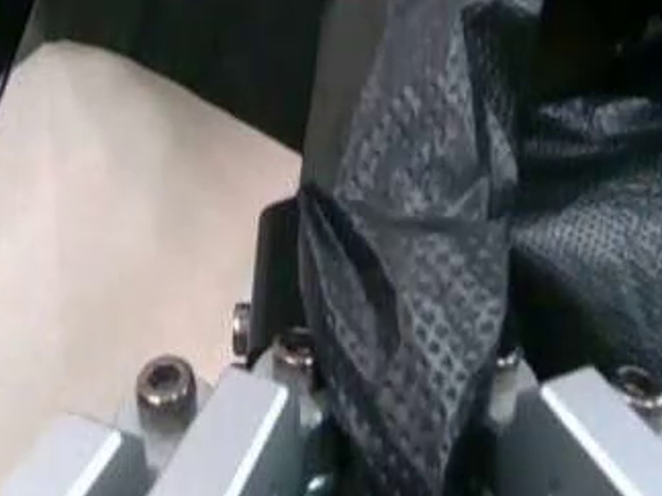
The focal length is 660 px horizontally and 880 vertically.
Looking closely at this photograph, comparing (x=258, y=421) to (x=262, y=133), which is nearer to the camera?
(x=258, y=421)

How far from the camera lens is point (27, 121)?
1.084ft

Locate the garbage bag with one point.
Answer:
(464,164)

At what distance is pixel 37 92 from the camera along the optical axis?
0.325 metres

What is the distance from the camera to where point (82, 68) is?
328 millimetres

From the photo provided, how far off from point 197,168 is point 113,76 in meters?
0.070

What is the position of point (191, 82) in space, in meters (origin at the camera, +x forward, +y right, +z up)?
(0.355, -0.077, 0.068)

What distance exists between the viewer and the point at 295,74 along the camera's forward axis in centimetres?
35.1

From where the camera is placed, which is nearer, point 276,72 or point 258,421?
point 258,421

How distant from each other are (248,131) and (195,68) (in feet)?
0.165

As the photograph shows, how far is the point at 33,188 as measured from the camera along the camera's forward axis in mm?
351

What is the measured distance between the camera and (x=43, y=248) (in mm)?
373

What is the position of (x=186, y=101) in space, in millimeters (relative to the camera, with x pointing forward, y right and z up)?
(363, -81, 62)

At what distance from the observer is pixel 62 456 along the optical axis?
78 mm

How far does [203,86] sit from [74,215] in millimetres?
94

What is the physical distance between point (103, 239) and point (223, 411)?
12.88 inches

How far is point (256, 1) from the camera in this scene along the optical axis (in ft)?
1.080
